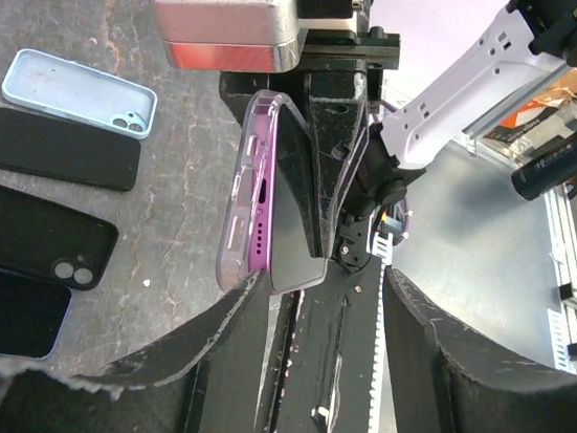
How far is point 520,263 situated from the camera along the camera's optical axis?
0.777 m

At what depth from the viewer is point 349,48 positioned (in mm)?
179

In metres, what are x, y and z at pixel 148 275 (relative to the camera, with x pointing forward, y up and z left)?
(0.492, -0.062, 0.146)

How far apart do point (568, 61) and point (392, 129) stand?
0.624 ft

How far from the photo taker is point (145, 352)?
8.3 cm

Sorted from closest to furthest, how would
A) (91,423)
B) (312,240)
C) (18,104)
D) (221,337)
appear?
(91,423), (221,337), (312,240), (18,104)

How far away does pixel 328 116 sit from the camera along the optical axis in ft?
0.624

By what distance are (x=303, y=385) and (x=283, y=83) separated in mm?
403

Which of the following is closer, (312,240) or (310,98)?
(310,98)

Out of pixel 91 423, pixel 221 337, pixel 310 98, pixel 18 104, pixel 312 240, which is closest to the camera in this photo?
pixel 91 423

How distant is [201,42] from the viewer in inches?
5.28

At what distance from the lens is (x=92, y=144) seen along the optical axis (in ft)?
1.720

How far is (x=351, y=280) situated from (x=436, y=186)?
0.911ft

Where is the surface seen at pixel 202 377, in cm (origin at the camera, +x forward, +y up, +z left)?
(6.6, -2.3, 1.2)

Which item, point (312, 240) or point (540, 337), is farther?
point (540, 337)

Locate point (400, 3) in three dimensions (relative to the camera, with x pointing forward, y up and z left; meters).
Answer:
(0.708, 0.340, -0.180)

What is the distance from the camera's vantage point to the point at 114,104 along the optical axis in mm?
563

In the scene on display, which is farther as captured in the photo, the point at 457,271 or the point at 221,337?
the point at 457,271

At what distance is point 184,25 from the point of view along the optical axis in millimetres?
131

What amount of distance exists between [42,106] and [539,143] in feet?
2.798

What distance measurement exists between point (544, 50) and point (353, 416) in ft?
1.397

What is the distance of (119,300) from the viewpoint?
18.41 inches

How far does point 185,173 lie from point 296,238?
15.01 inches
